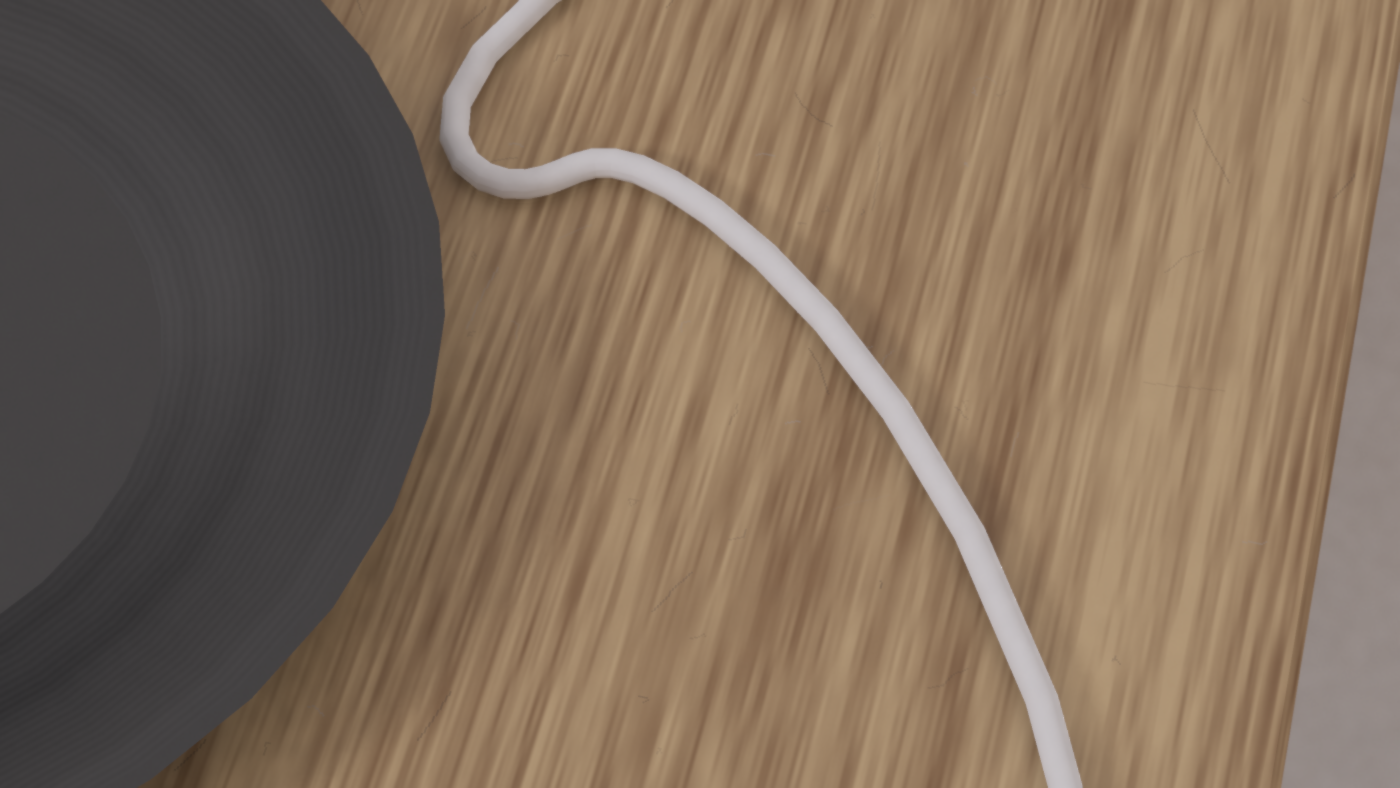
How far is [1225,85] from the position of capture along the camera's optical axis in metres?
0.680

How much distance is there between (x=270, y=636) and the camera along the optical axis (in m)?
0.576

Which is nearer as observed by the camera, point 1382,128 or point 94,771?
point 94,771

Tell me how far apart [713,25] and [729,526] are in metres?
0.122

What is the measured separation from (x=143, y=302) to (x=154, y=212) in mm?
21

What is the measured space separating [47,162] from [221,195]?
0.124 ft

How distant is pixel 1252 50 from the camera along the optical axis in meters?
0.686

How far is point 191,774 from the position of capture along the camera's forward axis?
583 mm

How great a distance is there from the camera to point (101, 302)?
0.638m

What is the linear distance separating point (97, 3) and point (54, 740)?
0.170 m

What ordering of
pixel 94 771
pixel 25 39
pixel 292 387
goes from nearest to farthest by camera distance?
pixel 94 771 < pixel 292 387 < pixel 25 39

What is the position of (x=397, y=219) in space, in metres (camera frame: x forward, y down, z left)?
(0.631, -0.032, 0.056)

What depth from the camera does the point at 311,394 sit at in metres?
0.614

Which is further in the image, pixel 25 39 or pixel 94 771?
pixel 25 39

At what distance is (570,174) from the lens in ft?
2.157

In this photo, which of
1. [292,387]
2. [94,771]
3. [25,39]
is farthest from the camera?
[25,39]

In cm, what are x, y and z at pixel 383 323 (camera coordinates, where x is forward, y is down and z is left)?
(61.8, -1.3, 5.8)

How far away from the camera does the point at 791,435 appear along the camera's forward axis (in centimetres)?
62.7

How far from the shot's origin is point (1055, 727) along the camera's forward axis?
1.918ft

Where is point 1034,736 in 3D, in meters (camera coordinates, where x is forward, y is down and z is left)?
(0.590, 0.060, -0.058)

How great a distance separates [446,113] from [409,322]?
0.065m
